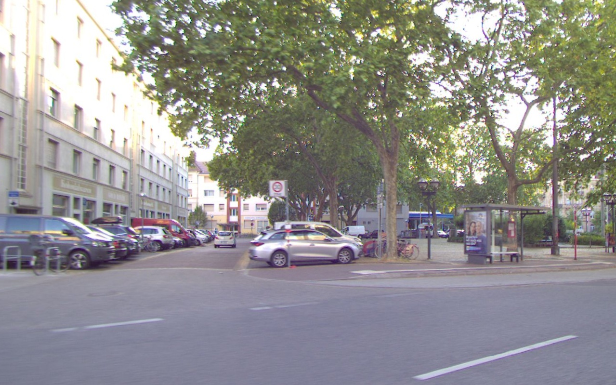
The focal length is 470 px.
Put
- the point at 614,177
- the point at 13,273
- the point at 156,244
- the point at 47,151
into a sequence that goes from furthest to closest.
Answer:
the point at 614,177
the point at 156,244
the point at 47,151
the point at 13,273

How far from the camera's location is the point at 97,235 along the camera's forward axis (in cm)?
1876

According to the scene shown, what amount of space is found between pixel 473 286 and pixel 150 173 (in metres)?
51.1

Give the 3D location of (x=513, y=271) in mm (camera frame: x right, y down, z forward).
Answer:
(6716, 2483, 14910)

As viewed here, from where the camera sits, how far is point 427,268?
15.3 m

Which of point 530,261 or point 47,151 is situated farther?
point 47,151

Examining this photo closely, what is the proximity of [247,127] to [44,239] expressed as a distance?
79.3 ft

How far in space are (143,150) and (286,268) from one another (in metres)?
43.2

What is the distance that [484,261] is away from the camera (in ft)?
57.8

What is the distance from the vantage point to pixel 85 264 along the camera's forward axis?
59.2 feet

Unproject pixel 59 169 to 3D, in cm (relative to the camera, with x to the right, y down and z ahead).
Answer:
(-1572, -134, 3181)

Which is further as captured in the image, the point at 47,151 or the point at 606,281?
the point at 47,151

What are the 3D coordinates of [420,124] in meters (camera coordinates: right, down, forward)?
(8.51, -4.89, 35.43)

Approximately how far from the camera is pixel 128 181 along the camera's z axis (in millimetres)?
49392

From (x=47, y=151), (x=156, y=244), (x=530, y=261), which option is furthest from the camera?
(x=156, y=244)

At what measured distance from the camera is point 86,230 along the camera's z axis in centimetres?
1870

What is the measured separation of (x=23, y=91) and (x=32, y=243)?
1595cm

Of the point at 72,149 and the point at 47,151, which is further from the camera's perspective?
the point at 72,149

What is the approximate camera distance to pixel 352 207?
79.2m

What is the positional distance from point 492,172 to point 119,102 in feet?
166

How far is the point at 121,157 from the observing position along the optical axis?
45.5 m

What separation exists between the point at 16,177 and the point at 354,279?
2273cm

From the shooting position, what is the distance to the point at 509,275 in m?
13.5
